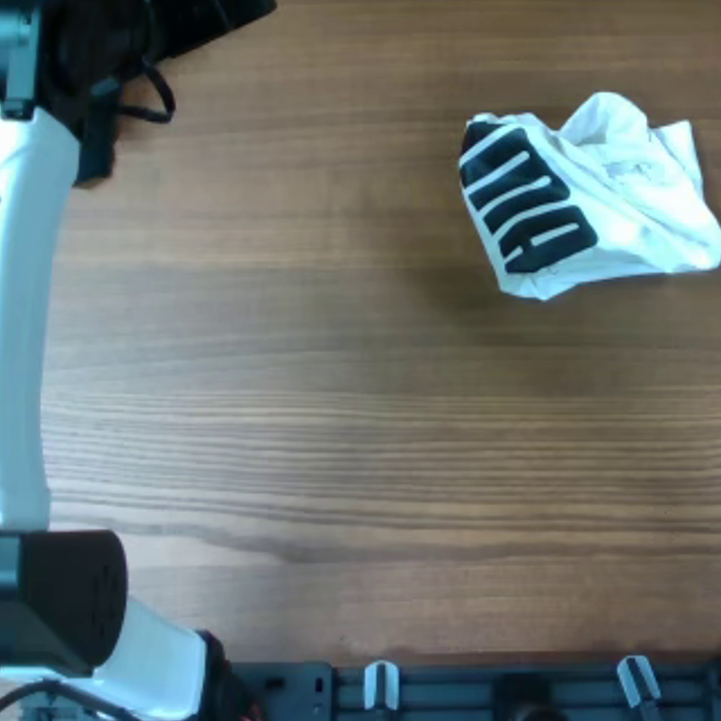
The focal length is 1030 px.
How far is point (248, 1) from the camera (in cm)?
61.4
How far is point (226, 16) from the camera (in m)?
0.599
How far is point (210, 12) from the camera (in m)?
0.600
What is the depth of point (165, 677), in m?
0.632
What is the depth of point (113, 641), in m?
0.487
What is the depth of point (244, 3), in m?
0.615
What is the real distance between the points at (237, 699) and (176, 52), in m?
0.449
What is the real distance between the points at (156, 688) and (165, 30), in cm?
38.9
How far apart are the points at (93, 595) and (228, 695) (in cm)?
28.4
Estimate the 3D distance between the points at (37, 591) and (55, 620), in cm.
2.3
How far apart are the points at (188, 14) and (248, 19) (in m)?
0.036
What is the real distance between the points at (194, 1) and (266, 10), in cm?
4.2
